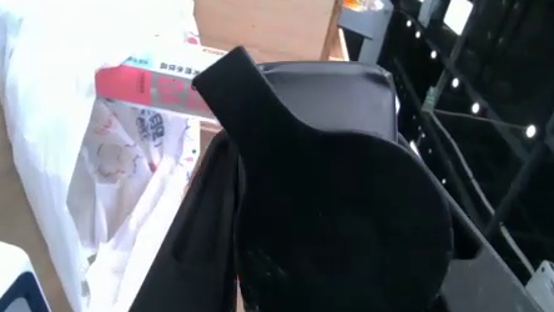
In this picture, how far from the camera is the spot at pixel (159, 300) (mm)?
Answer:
73
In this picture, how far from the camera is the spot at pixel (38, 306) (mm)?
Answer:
272
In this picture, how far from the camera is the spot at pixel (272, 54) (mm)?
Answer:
782
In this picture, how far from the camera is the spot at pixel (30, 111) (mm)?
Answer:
262
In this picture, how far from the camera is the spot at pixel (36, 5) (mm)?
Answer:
278
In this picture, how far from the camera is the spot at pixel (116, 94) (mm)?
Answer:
303
